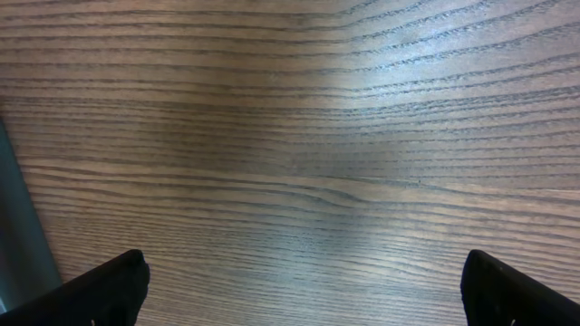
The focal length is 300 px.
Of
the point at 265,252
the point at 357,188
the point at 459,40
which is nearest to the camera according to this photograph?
the point at 459,40

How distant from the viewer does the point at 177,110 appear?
171 mm

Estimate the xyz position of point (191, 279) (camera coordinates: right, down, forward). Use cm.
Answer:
(-7.1, 8.2, 20.8)

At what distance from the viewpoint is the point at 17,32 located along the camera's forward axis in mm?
169

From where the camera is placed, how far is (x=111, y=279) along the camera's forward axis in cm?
7.6

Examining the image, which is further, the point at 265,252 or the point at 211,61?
the point at 265,252

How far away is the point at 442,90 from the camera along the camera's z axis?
0.495ft

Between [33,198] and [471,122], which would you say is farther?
[33,198]

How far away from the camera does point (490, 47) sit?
0.14m

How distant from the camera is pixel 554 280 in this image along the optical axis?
17.5cm

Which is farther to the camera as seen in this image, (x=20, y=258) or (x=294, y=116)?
(x=20, y=258)

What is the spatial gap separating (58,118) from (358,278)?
216mm

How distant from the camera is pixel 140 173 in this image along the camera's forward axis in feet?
0.61

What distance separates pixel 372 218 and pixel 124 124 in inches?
6.33

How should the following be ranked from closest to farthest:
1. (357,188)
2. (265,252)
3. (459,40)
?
(459,40)
(357,188)
(265,252)

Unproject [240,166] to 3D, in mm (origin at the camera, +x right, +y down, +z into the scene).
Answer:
(-30, 1, 177)

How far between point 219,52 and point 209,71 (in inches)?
0.46

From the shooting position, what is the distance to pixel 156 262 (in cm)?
20.7

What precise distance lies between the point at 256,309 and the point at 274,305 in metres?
0.01

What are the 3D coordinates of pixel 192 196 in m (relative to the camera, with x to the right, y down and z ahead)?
(-0.063, 0.021, 0.187)

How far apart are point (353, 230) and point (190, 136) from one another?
11.4 cm

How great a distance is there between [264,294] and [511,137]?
178mm

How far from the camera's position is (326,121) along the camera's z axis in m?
0.16
